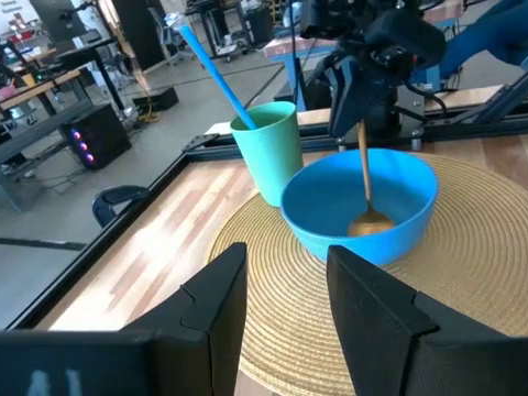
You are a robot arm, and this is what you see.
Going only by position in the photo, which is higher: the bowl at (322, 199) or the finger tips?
the bowl at (322, 199)
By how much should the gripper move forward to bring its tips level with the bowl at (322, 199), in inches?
11.4 in
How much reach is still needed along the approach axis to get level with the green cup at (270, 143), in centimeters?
32.4 cm
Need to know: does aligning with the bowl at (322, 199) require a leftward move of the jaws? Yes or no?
no
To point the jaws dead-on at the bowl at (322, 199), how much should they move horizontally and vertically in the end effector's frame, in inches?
right: 2.3 in, down: 3.2 in
